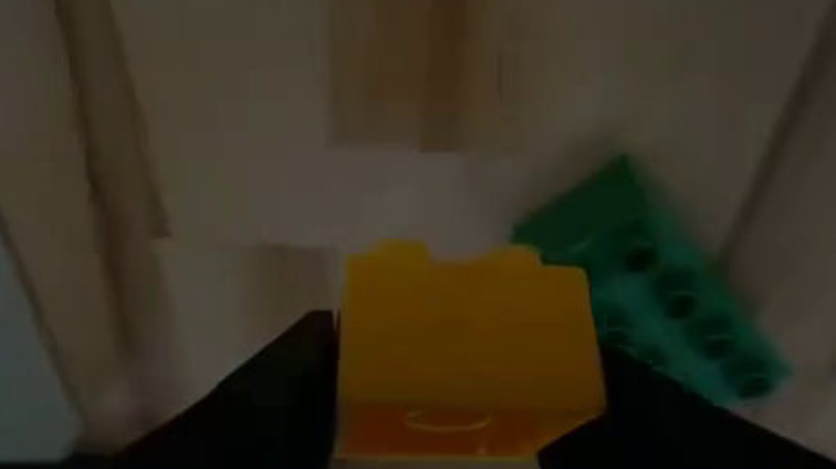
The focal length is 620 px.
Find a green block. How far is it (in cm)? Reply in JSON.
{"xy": [604, 229], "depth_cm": 12.8}
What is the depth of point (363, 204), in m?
0.15
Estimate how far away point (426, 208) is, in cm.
14.8
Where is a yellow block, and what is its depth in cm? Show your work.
Pixel: (468, 344)
Opposite edges: (341, 349), (595, 352)
Size in the image = √((595 - 341)² + (352 - 349)²) = 254 px
Physical size ≈ 3.2 cm
Distance = focal length · physical size / size in the image = 620 · 3.2 / 254 = 7.8 cm
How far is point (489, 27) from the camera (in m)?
0.12
